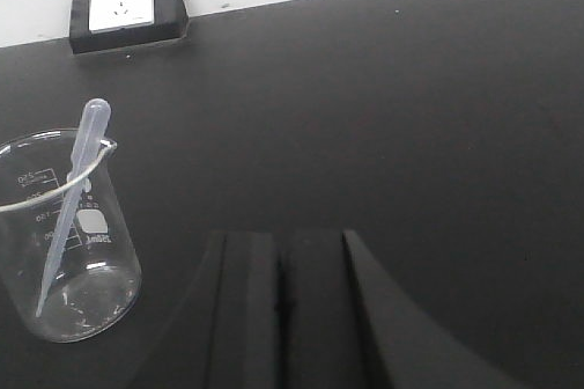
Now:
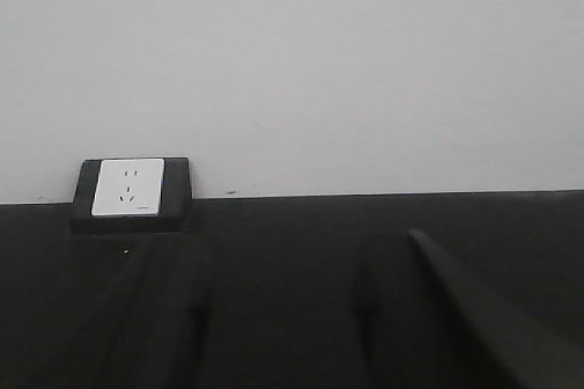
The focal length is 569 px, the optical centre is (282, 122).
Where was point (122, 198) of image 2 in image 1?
[116, 12]
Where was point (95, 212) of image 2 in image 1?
[92, 28]
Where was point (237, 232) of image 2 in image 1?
[233, 30]
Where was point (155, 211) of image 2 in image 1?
[150, 19]
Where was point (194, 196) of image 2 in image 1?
[189, 12]
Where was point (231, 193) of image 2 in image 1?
[226, 7]
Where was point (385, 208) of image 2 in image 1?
out of view
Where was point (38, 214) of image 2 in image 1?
[41, 46]
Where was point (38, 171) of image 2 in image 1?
[33, 6]
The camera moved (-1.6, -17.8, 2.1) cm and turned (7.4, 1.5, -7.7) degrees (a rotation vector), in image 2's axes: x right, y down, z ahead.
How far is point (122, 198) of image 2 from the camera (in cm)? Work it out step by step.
Same point in image 1: (116, 12)
Lens distortion: small
With the camera's turn undone = (116, 12) rotated by (-7.4, -1.5, 7.7) degrees = (114, 64)
Parallax in y = 64 − 198 = -134 px
Pixels from centre = 64 − 122 = -58 px
Depth = (focal length × move down − pixels from centre × move ahead) / parallax = (569 × (-17.8) − (-58) × 2.1) / (-134) = (-10128.2 − (-121.8)) / (-134) = -10006.4 / (-134) = 74.7 cm
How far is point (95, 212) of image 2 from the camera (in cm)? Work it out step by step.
Same point in image 1: (92, 28)
Lens distortion: small
With the camera's turn undone = (92, 28) rotated by (-7.4, -1.5, 7.7) degrees = (88, 76)
Parallax in y = 76 − 212 = -136 px
Pixels from centre = 76 − 122 = -46 px
Depth = (focal length × move down − pixels from centre × move ahead) / parallax = (569 × (-17.8) − (-46) × 2.1) / (-136) = (-10128.2 − (-96.6)) / (-136) = -10031.6 / (-136) = 73.8 cm
